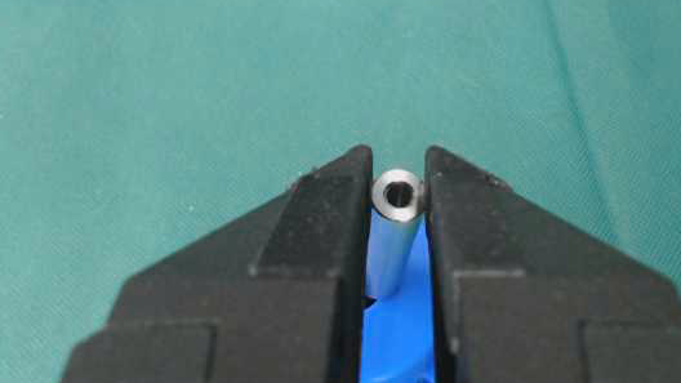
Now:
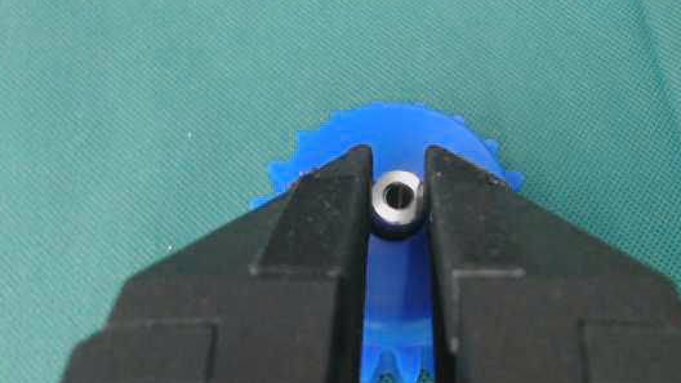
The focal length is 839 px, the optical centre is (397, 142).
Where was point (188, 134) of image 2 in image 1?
[191, 208]
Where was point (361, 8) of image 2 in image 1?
[338, 100]
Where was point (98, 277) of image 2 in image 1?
hidden
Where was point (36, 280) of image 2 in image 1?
[60, 332]
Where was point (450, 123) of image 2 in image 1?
hidden
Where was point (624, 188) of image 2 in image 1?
hidden
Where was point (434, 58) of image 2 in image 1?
[399, 143]
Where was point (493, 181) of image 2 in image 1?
on the gripper
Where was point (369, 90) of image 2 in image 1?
hidden
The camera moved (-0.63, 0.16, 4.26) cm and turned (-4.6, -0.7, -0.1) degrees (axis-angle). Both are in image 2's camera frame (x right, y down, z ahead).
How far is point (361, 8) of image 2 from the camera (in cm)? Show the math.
In image 1: (338, 100)
Lens distortion: small
Without the rotation = (338, 100) rotated by (4.6, 0.7, 0.1) degrees = (348, 32)
Parallax in y = 32 − 8 = 24 px
Pixels from centre = 32 − 142 = -110 px
Depth = (focal length × move down − pixels from centre × move ahead) ÷ parallax = (839 × 0.16 − (-110) × 4.26) ÷ 24 = (134.24 − (-468.6)) ÷ 24 = 602.84 ÷ 24 = 25.1 cm
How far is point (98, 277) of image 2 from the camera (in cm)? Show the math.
In image 1: hidden, so can't triangulate
Depth ≈ 21.1 cm
